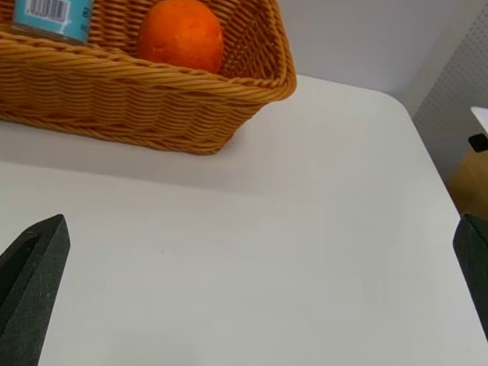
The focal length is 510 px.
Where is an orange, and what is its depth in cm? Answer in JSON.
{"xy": [178, 41], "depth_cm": 39.5}
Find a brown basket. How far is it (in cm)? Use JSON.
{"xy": [81, 90], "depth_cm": 36.0}
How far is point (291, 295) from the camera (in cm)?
35.7
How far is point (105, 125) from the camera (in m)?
0.402
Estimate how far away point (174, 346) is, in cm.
30.6
